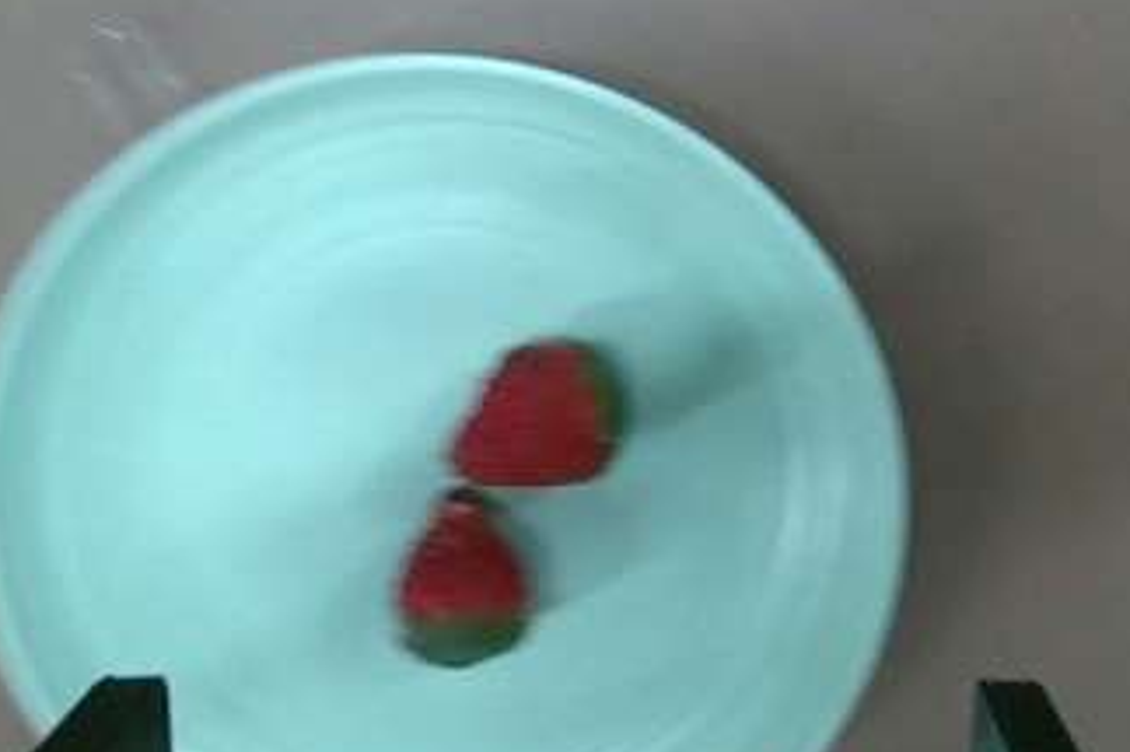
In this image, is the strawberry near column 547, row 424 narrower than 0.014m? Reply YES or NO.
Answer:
NO.
